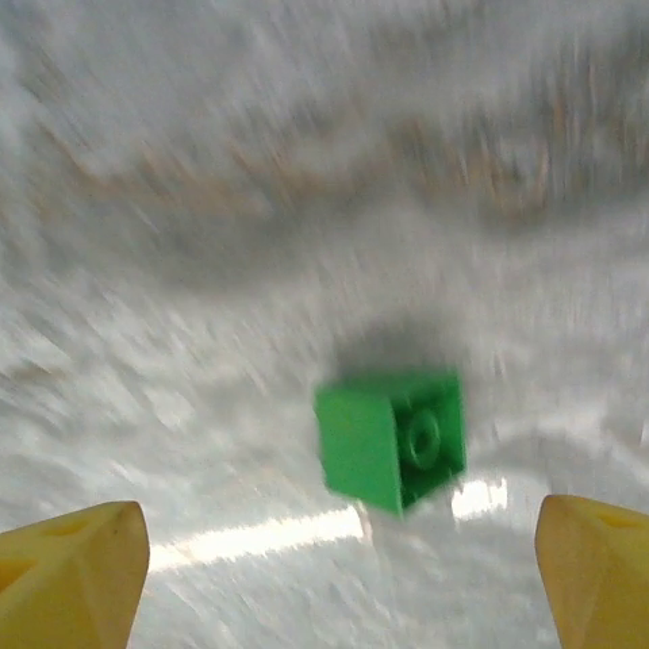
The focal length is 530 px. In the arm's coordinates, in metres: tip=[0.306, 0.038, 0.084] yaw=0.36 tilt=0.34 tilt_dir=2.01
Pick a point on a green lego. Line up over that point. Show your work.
Green lego: at (391, 426)
Spot straight below the gripper: (346, 435)
Error right in the picture ≈ 0.011 m
Error up in the picture ≈ 0.004 m
Picture right, in the arm's axes = (cos(yaw), sin(yaw)) = (cos(0.36), sin(0.36)) = (0.936, 0.352)
Picture up, in the arm's axes = (-sin(yaw), cos(yaw)) = (-0.352, 0.936)
Move = error right × picture right + error up × picture up = 0.011 × (0.936, 0.352) + 0.004 × (-0.352, 0.936) = (0.009, 0.008) m
Goal = tip + move = (0.306, 0.038) + (0.009, 0.008) = (0.315, 0.046) m
Length of the move = √(0.009² + 0.008²) = 0.012 m
Lined up already (within 0.02 m)? 0.012 < 0.02, so yes
